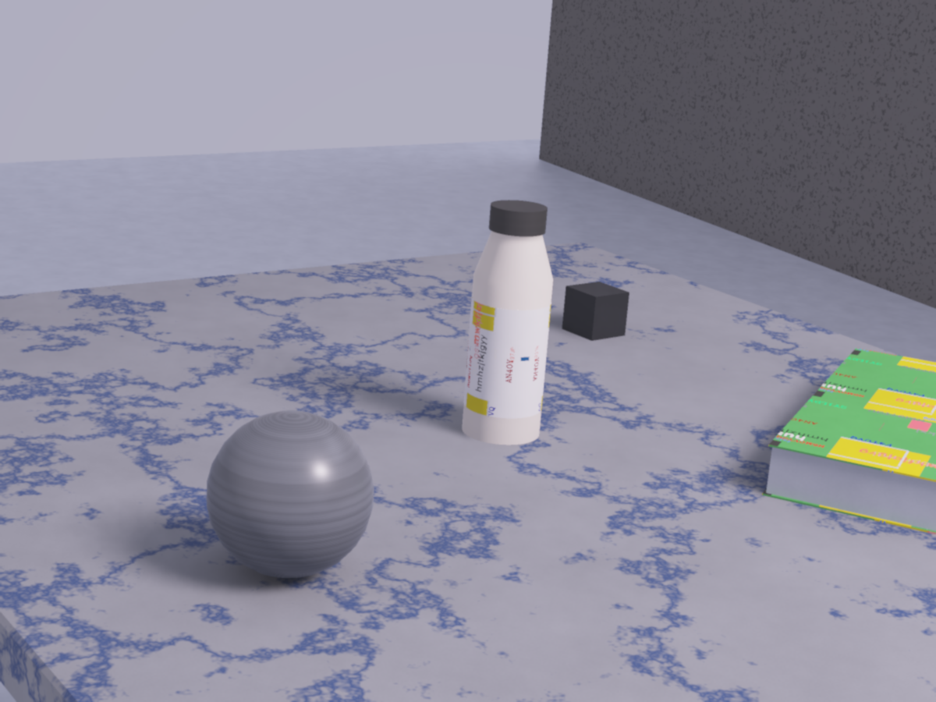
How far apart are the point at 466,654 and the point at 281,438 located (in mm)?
114

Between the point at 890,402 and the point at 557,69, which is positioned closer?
the point at 890,402

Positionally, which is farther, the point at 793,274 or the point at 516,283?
the point at 793,274

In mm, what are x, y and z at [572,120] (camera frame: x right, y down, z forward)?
(369, -811, 5566)

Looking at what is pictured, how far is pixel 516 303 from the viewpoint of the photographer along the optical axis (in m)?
0.822

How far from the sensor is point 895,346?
12.114 feet

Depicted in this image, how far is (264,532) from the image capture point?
2.080ft

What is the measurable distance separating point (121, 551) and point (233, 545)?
6.5cm

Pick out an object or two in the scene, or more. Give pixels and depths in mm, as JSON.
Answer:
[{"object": "ball", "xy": [289, 494], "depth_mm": 631}]

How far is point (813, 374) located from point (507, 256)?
284 mm

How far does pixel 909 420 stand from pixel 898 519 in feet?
0.285

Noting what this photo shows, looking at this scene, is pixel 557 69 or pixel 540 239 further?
pixel 557 69

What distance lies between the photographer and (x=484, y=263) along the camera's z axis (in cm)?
82.8

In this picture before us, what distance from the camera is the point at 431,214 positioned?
186.57 inches

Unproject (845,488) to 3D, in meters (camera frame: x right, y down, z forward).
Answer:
(0.187, 0.068, 0.783)

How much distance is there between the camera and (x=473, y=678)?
0.597 metres

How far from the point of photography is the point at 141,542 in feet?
2.273

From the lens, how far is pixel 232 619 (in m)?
0.629
